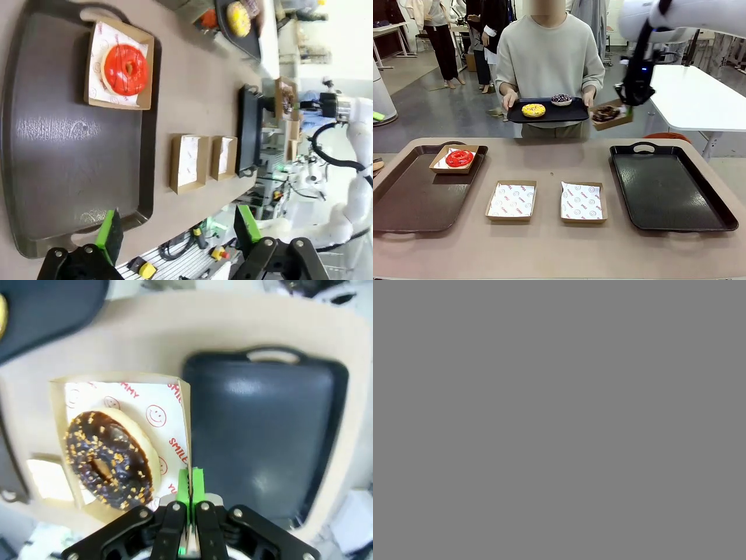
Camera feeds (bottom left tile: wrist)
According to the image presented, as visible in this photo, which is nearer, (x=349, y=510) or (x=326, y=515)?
(x=326, y=515)

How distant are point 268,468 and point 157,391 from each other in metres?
0.313

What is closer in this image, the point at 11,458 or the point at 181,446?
the point at 181,446

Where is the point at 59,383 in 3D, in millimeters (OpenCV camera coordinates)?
(-110, -35, 153)

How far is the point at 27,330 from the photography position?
0.307 meters

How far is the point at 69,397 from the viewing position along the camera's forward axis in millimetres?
157

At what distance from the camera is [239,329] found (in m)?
0.296

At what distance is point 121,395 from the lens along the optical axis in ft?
0.480

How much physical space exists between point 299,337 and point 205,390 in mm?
180

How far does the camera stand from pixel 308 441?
0.351 meters

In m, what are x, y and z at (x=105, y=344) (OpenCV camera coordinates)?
(-0.139, -0.131, 0.314)

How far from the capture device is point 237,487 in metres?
0.400

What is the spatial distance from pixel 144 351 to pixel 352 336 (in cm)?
36.5

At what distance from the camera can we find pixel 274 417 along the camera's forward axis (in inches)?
13.40

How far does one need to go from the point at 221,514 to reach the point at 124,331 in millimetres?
306

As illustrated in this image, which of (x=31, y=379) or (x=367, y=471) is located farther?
(x=367, y=471)

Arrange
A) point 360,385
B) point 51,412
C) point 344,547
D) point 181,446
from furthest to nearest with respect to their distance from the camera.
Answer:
point 344,547, point 51,412, point 360,385, point 181,446

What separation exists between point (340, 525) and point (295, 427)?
1.874 meters

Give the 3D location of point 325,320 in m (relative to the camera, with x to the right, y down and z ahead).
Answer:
(0.227, -0.174, 0.270)

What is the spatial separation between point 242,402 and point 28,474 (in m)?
0.582

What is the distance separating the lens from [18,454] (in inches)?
17.25

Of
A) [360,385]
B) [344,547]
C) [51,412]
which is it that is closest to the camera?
[360,385]

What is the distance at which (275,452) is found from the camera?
1.197 ft
